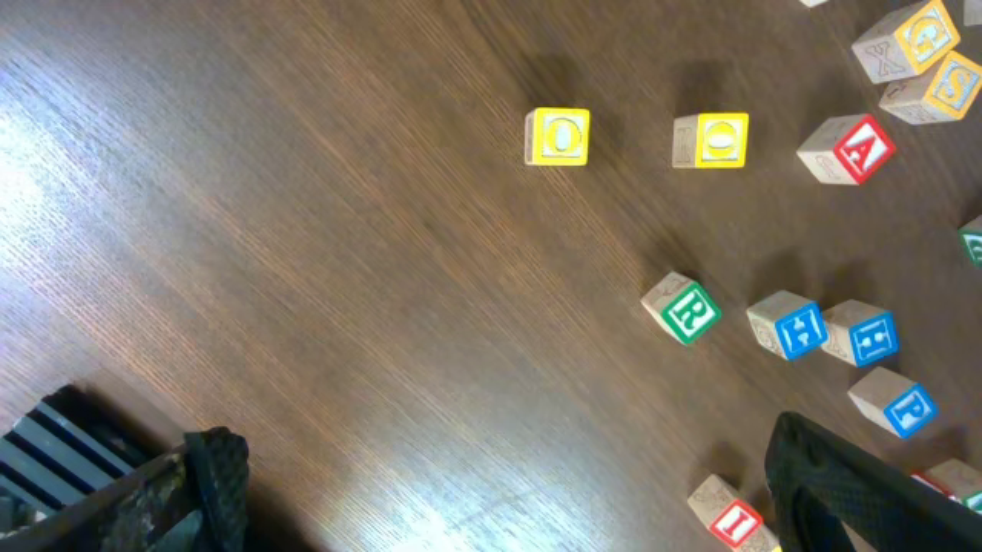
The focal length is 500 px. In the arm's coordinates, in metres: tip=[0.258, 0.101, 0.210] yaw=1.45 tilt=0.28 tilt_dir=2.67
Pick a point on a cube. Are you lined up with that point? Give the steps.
Cube: at (912, 37)
Going straight down, the gripper lands at: (455, 262)
Error right in the picture: about 0.259 m
Error up in the picture: about 0.133 m
Picture right, in the arm's axes = (cos(yaw), sin(yaw)) = (cos(1.45), sin(1.45)) = (0.121, 0.993)
Picture up, in the arm's axes = (-sin(yaw), cos(yaw)) = (-0.993, 0.121)
Move = error right * picture right + error up * picture up = 0.259 * (0.121, 0.993) + 0.133 * (-0.993, 0.121) = (-0.101, 0.273) m
Target = tip + move = (0.258, 0.101) + (-0.101, 0.273) = (0.157, 0.374) m
Distance to move = sqrt((-0.101)^2 + 0.273^2) = 0.291 m
Lined up (within 0.02 m)? 0.291 >= 0.02, so no
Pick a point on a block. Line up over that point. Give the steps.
Block: at (847, 151)
Going straight down, the gripper lands at: (455, 262)
Error right in the picture: about 0.230 m
Error up in the picture: about 0.070 m
Picture right, in the arm's axes = (cos(yaw), sin(yaw)) = (cos(1.45), sin(1.45)) = (0.121, 0.993)
Picture up, in the arm's axes = (-sin(yaw), cos(yaw)) = (-0.993, 0.121)
Move = error right * picture right + error up * picture up = 0.230 * (0.121, 0.993) + 0.070 * (-0.993, 0.121) = (-0.042, 0.237) m
Target = tip + move = (0.258, 0.101) + (-0.042, 0.237) = (0.216, 0.338) m
Distance to move = sqrt((-0.042)^2 + 0.237^2) = 0.241 m
Lined up already (within 0.02 m)? 0.241 >= 0.02, so no
